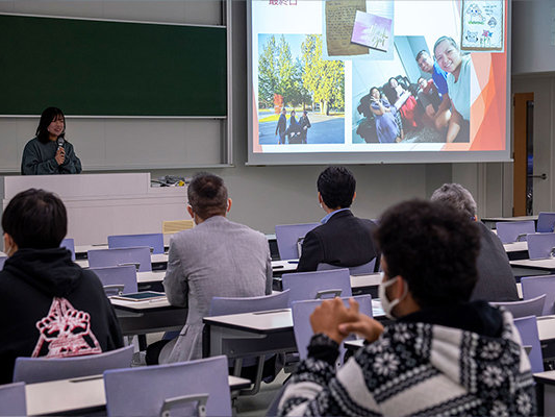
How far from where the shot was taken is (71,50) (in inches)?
360

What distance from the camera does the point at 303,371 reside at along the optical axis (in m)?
1.80

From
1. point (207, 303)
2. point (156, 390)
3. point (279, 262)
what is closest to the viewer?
point (156, 390)

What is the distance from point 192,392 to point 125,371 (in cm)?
21

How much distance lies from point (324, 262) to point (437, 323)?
10.5 feet

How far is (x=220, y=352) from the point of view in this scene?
11.7 feet

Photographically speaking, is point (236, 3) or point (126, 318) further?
point (236, 3)

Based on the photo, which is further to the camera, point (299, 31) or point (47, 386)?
point (299, 31)

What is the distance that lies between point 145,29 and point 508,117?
190 inches

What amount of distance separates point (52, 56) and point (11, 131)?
2.95 feet

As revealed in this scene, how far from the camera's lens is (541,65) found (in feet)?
37.2

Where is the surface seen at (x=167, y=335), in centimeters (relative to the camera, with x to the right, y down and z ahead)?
(-55, 64, 430)

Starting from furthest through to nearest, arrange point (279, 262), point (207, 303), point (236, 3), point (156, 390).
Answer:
point (236, 3) → point (279, 262) → point (207, 303) → point (156, 390)

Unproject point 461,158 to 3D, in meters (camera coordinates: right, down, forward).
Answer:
(2.36, -0.63, 10.97)

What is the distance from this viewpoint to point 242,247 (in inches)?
156

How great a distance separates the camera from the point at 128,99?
959cm

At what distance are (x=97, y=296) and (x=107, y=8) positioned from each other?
23.8ft

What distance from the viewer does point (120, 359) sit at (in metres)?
2.63

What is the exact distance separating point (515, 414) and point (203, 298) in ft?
7.81

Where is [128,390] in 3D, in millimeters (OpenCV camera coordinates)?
(-392, 478, 2250)

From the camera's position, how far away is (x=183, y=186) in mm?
8344

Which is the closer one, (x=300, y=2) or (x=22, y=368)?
(x=22, y=368)

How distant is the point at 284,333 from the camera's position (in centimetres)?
380
